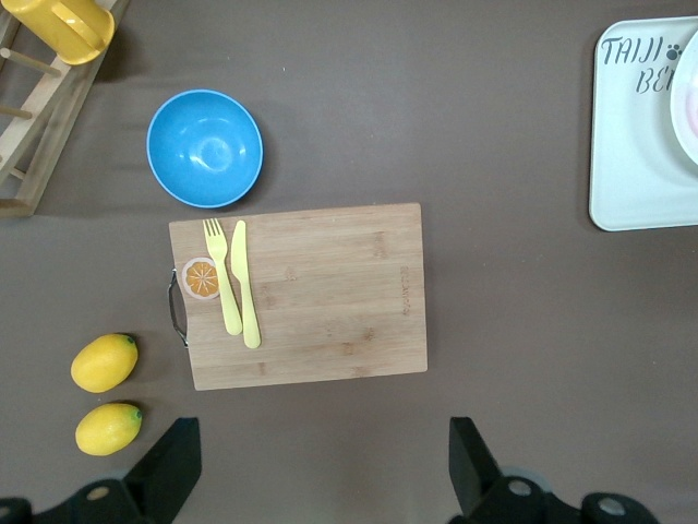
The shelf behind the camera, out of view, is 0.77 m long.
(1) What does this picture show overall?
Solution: A grey tabletop seen from above holds a wooden board with yellow cutlery, a blue bowl, two lemons, a pale tray and a wooden rack with a yellow mug, with black gripper parts at the bottom edge.
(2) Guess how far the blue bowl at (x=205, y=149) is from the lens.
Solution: ~53.5 cm
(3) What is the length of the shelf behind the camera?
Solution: 0.77 m
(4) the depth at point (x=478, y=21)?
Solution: ~52.8 cm
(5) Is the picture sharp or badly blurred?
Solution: Fairly sharp
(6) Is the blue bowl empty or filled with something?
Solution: The blue bowl is empty.
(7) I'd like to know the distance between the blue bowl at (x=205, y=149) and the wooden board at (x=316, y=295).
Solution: ~23.6 cm
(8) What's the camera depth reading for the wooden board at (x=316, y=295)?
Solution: ~57.2 cm
